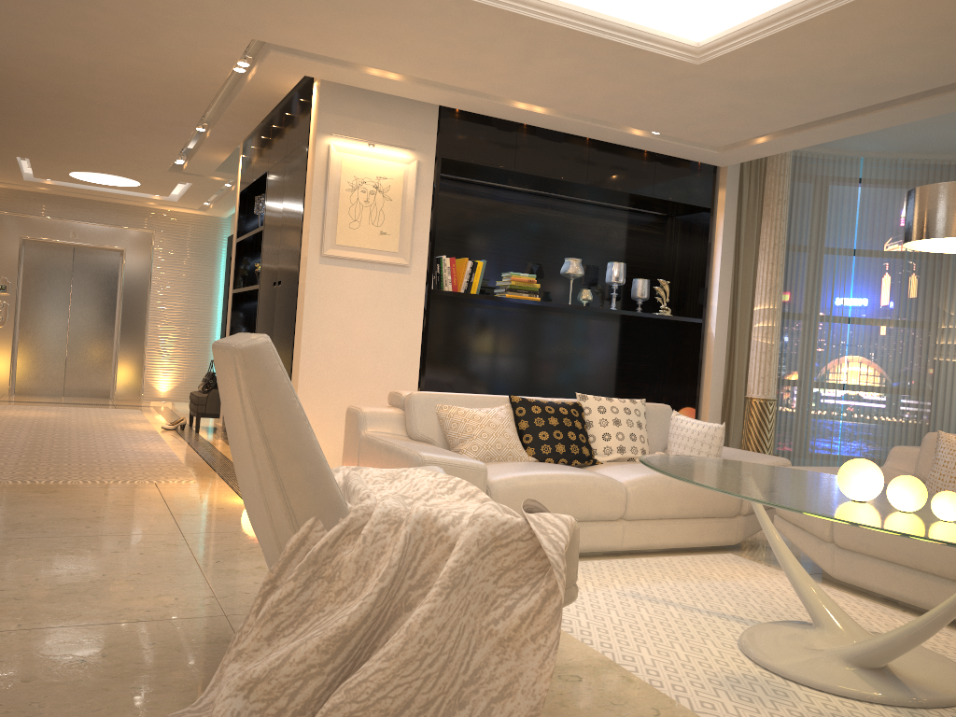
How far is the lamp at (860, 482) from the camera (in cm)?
278.1
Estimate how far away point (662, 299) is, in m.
6.701
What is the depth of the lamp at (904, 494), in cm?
262.6
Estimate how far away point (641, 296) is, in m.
6.888
